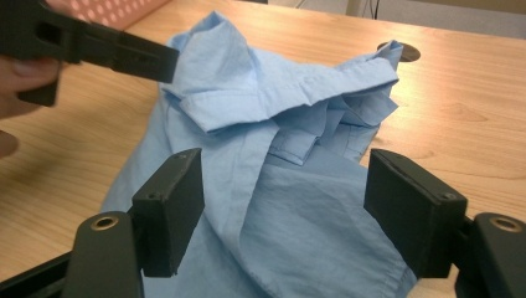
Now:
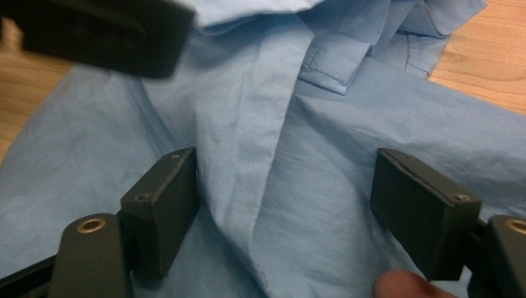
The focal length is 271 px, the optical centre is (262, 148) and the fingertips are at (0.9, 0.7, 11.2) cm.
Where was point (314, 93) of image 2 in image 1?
[283, 164]
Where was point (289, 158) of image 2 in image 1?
[263, 201]
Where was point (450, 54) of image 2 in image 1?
[380, 139]
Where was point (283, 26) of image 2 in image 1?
[259, 125]
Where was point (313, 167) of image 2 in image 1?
[279, 207]
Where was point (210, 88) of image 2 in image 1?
[215, 163]
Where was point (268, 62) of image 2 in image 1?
[250, 146]
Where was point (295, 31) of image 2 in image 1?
[267, 127]
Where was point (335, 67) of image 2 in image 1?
[296, 149]
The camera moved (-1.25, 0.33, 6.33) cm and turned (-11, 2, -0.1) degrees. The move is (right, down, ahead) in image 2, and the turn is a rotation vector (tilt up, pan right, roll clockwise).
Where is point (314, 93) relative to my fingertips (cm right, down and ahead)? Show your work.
Same point in image 1: (283, 164)
Lens distortion: small
Corrected for the turn = (283, 164) rotated by (11, -2, 0.1) degrees = (274, 112)
Parallax in x = 274 - 314 = -40 px
Pixels from centre = 274 - 262 = 12 px
Depth = (focal length · move right - pixels from centre · move ahead) / parallax = (271 · (-1.25) - 12 · 6.33) / (-40) = (-338.75 - 75.96) / (-40) = -414.71 / (-40) = 10.4 cm
Right of the camera = (x - centre x) · depth / focal length = (314 - 262) · 10.4 / 271 = 2.0 cm
Down from the camera = (y - centre y) · depth / focal length = (93 - 148) · 10.4 / 271 = -2.1 cm
Offset = (right, down, depth) - fingertips = (2.0, -2.1, 10.4) - (0.9, 0.7, 11.2) = (1.1, -2.8, -0.8) cm
Between the fingers? no
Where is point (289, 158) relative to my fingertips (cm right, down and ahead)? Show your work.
Same point in image 1: (263, 201)
Lens distortion: small
Corrected for the turn = (263, 201) rotated by (11, -2, 0.1) degrees = (254, 148)
Parallax in x = 254 - 289 = -35 px
Pixels from centre = 254 - 262 = -8 px
Depth = (focal length · move right - pixels from centre · move ahead) / parallax = (271 · (-1.25) - (-8) · 6.33) / (-35) = (-338.75 - (-50.64)) / (-35) = -288.11 / (-35) = 8.2 cm
Right of the camera = (x - centre x) · depth / focal length = (289 - 262) · 8.2 / 271 = 0.8 cm
Down from the camera = (y - centre y) · depth / focal length = (158 - 148) · 8.2 / 271 = 0.3 cm
Offset = (right, down, depth) - fingertips = (0.8, 0.3, 8.2) - (0.9, 0.7, 11.2) = (-0.1, -0.4, -3.0) cm
Between the fingers? maybe
